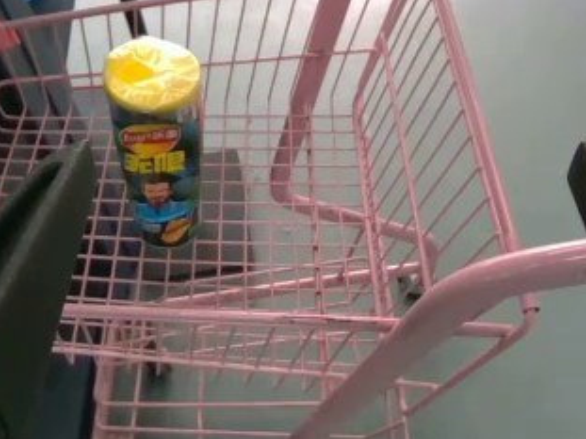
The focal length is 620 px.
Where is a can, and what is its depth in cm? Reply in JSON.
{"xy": [153, 68], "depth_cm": 42.9}
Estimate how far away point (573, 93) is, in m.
1.503
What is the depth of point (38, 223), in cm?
9.6
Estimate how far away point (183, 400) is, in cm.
95.6
